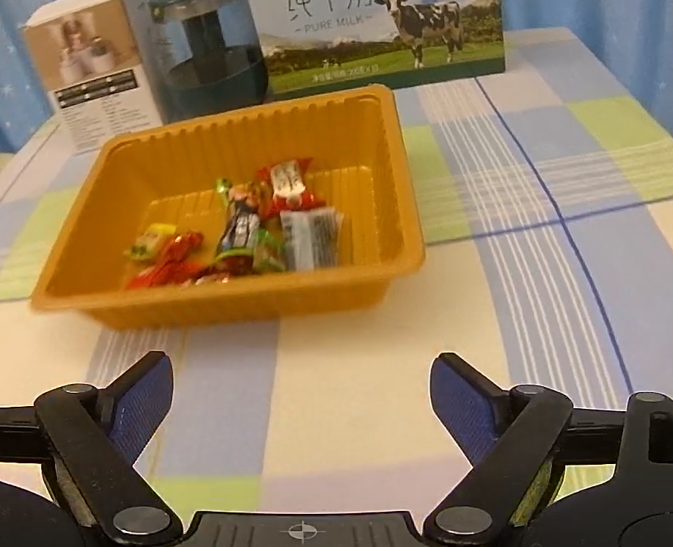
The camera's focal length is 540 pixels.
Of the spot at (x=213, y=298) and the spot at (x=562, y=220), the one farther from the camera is the spot at (x=562, y=220).
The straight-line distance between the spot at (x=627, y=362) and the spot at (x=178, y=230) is 37.5cm.
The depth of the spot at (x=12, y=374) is 38.9cm.
